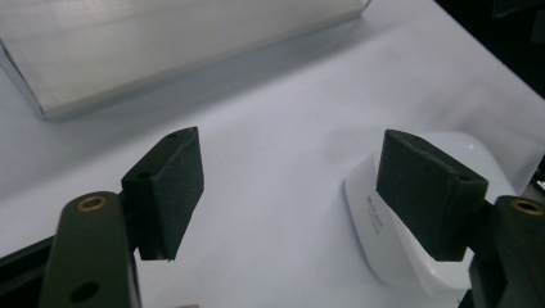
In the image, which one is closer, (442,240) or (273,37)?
(442,240)

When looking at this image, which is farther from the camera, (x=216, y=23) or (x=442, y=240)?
(x=216, y=23)

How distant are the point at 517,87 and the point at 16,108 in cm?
63.4

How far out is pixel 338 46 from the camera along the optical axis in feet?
1.133

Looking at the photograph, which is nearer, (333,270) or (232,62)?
(333,270)

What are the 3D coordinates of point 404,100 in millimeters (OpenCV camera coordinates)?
(161, -64, 336)

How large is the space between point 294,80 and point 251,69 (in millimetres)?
48

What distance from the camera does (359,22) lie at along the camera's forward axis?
38.6cm

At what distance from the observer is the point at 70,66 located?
0.211 m

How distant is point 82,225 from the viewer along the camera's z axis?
6.2 centimetres

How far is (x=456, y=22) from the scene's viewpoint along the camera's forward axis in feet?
1.610

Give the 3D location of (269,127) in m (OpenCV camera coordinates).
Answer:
(-0.002, -0.024, 0.259)

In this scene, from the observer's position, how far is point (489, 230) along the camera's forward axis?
69 millimetres

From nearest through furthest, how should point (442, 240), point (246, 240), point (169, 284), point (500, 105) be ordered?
point (442, 240) → point (169, 284) → point (246, 240) → point (500, 105)

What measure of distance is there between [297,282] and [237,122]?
0.463ft

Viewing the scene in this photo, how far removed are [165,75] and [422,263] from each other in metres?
0.238

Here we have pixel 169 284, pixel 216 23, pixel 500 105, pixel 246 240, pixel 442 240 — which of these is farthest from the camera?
pixel 500 105

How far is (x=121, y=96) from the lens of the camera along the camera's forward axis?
0.225 meters

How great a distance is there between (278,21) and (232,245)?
0.245m

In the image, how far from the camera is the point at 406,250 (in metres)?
0.177

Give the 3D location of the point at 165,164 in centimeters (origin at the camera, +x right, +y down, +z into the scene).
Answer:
(-2.9, 0.3, 7.7)

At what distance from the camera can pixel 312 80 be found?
0.304 metres

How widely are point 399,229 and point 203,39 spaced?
233 millimetres
